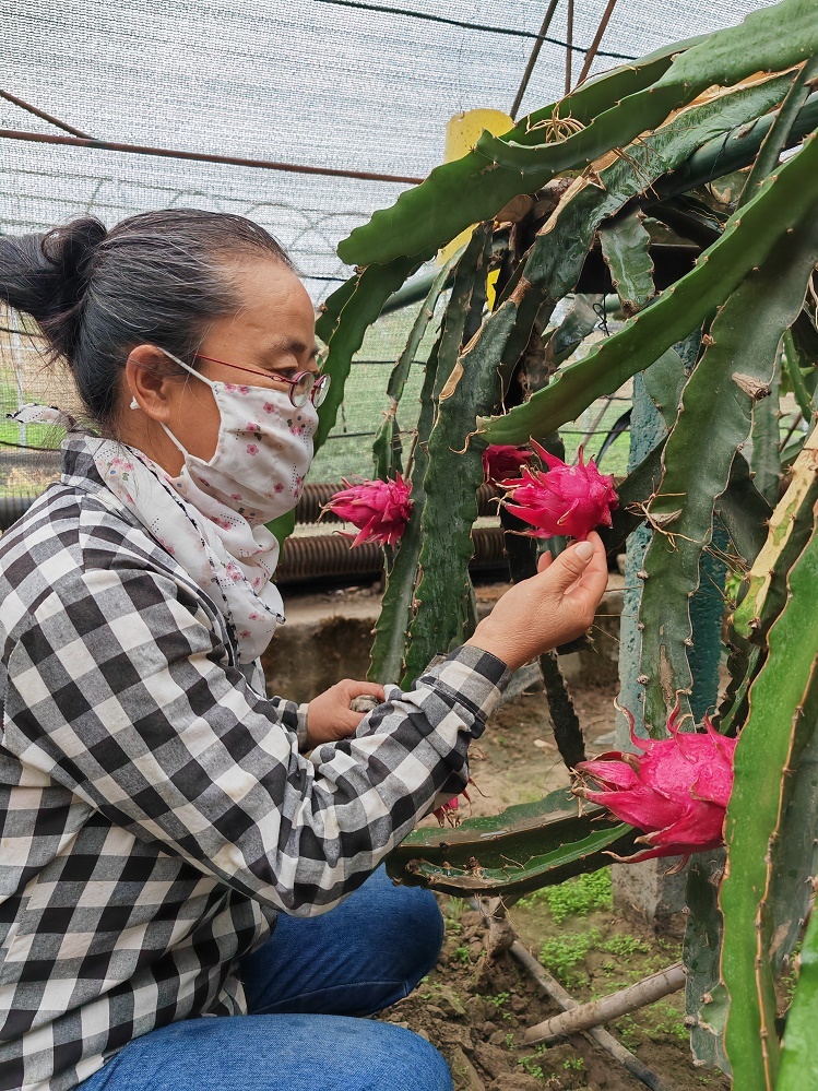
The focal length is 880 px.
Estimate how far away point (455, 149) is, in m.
1.65
